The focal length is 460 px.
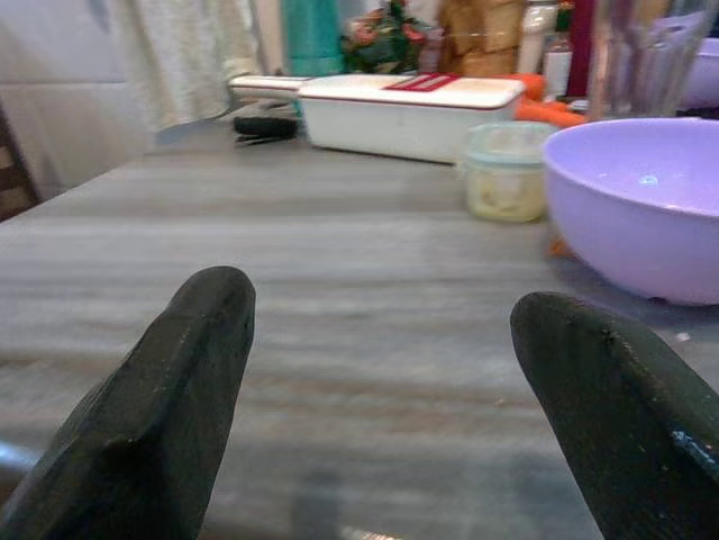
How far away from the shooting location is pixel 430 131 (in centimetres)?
40.0

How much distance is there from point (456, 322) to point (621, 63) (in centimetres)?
28.4

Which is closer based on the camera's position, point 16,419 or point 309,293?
point 16,419

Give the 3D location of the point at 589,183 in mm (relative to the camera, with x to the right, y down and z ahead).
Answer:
(96, -36, 194)

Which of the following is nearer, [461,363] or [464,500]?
[464,500]

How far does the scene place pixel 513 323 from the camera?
0.359 ft

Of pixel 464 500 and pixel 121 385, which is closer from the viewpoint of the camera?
pixel 121 385

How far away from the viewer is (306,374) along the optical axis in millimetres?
178

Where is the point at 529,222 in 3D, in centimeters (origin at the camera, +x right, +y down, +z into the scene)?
(10.1, -2.8, 27.8)

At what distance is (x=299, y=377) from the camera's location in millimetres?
177

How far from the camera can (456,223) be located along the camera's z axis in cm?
28.2

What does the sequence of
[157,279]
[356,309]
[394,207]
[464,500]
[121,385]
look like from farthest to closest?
[394,207], [157,279], [356,309], [464,500], [121,385]

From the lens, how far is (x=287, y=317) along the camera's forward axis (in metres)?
0.21

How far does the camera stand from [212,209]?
0.33 m

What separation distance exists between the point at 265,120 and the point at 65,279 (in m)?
0.29

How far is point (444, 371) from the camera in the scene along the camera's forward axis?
17.6 centimetres

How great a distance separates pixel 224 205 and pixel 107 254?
0.283ft

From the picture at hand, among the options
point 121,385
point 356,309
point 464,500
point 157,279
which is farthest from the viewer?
point 157,279

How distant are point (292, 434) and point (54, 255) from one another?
0.21 metres

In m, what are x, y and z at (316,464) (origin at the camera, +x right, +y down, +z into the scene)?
(-0.015, 0.063, 0.145)

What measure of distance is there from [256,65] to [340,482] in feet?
2.35

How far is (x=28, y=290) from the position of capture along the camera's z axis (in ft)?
0.80

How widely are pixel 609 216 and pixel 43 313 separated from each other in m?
0.27
